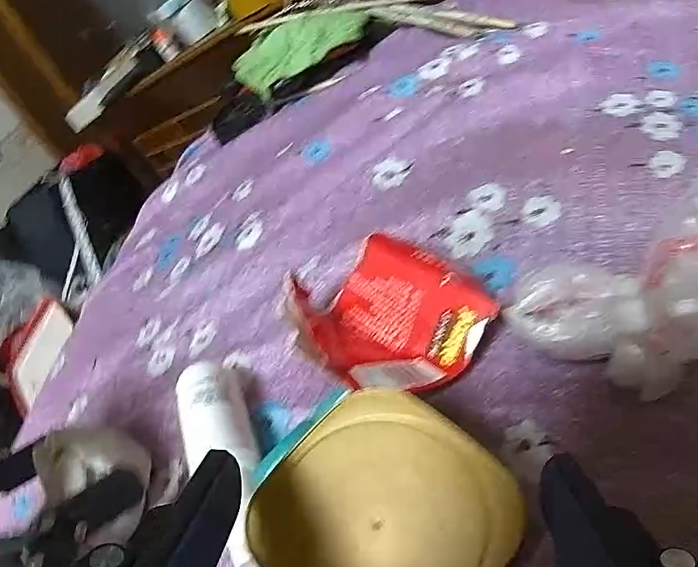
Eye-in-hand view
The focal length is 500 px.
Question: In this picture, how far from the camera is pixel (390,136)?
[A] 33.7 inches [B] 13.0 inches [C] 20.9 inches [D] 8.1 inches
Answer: [B] 13.0 inches

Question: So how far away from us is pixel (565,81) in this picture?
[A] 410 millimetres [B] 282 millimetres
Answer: [B] 282 millimetres

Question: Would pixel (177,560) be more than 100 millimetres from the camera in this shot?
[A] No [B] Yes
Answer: [A] No

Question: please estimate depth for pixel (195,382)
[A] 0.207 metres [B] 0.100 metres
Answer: [A] 0.207 metres

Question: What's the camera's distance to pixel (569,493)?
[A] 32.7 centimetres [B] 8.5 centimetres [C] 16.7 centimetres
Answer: [B] 8.5 centimetres

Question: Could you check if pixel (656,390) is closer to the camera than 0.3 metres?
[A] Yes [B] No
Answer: [A] Yes

